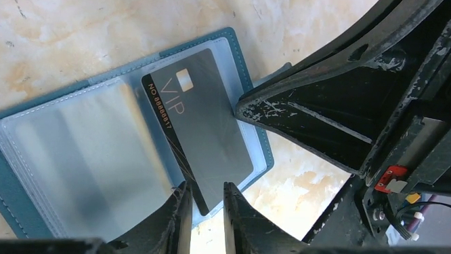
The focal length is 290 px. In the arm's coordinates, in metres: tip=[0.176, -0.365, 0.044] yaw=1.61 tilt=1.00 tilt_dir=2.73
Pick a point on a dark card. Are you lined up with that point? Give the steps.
Dark card: pixel (183, 87)
Going straight down, the gripper lands at: (184, 184)
Gap right in the image ≈ -0.002 m
Gap up in the image ≈ 0.056 m
Image right, in the arm's axes = (cos(yaw), sin(yaw)) = (cos(1.61), sin(1.61)) = (-0.039, 0.999)
Image up, in the arm's axes = (-sin(yaw), cos(yaw)) = (-0.999, -0.039)
Move = gap right × image right + gap up × image up = -0.002 × (-0.039, 0.999) + 0.056 × (-0.999, -0.039) = (-0.056, -0.004) m
New position = tip + move = (0.176, -0.365) + (-0.056, -0.004) = (0.120, -0.369) m
Distance to move = √((-0.056)² + (-0.004)²) = 0.056 m
Lined up (within 0.02 m)? 0.056 ≥ 0.02, so no
